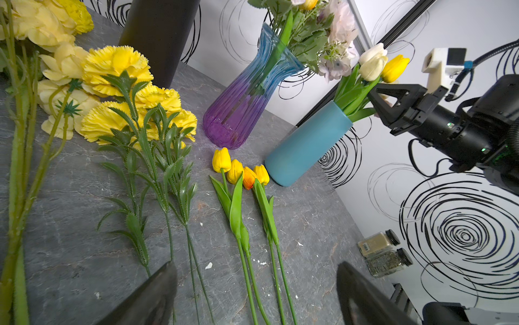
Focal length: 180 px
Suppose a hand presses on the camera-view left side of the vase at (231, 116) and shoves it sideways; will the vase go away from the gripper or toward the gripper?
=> Toward the gripper
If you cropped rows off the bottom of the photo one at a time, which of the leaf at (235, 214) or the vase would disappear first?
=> The leaf
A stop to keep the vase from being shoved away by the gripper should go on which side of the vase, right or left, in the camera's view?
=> Left
